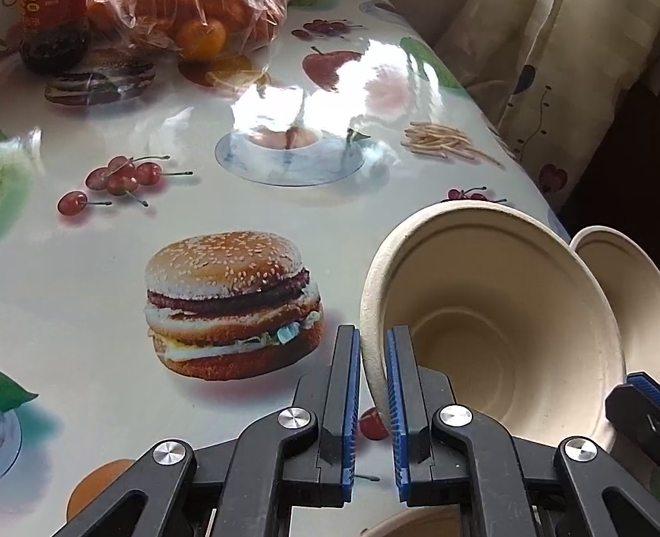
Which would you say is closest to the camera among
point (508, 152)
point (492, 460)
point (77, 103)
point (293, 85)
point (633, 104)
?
point (492, 460)

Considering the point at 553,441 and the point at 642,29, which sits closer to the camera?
the point at 553,441

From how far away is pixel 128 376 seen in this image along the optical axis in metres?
0.172

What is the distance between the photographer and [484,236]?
0.171m

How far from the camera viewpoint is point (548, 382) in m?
0.168

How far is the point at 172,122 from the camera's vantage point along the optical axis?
255 mm

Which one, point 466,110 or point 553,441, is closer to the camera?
point 553,441

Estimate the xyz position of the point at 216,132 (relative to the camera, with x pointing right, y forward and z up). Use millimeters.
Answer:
(-80, 263, 92)

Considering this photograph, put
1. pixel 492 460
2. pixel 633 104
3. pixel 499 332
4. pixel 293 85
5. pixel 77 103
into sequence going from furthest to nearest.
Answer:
pixel 633 104 > pixel 293 85 > pixel 77 103 > pixel 499 332 > pixel 492 460

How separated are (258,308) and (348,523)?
12.0 centimetres

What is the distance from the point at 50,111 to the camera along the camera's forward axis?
0.735 ft

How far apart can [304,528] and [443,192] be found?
9.84 inches

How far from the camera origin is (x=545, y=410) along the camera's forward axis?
0.161 m

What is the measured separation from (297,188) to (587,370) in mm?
202

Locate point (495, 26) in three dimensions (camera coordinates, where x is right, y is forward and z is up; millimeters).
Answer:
(266, 535, 393)

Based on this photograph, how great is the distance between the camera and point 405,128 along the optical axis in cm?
32.7

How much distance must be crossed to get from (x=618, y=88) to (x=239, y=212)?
48.5 cm

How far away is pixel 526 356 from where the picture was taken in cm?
18.1

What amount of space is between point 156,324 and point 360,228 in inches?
5.47

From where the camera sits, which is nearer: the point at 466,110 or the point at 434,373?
the point at 434,373

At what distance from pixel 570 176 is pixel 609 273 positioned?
0.910 ft

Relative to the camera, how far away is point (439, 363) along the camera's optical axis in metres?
0.181

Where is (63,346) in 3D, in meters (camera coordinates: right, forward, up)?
(-0.132, 0.166, -0.041)
